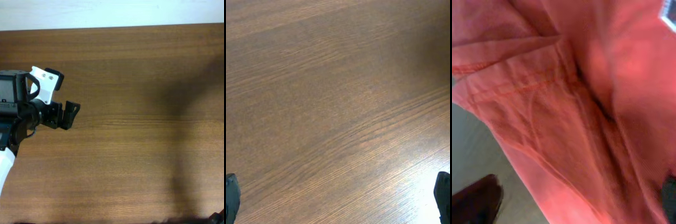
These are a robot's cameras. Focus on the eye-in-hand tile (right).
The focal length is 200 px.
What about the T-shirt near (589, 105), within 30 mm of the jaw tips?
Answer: No.
